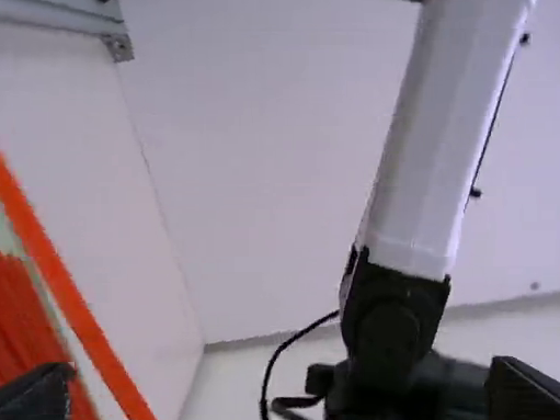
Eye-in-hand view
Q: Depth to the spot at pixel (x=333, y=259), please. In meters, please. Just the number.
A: 0.878
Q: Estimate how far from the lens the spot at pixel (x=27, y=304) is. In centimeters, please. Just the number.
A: 44.5
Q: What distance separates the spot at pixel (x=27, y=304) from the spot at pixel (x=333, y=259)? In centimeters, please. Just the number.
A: 57.3
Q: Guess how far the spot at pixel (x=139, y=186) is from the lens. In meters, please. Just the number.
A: 0.783
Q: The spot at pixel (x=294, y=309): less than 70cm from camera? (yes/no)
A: No
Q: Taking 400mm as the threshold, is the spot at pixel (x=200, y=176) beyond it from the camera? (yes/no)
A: Yes
